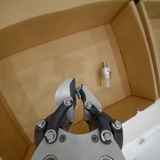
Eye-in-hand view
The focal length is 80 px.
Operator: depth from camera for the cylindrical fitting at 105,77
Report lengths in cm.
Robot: 17.5
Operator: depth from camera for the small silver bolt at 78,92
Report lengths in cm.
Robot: 12.8
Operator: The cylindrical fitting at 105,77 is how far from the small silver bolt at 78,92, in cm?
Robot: 8.4
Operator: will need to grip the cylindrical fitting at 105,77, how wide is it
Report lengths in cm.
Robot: 2.5
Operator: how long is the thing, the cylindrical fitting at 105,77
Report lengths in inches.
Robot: 2.4
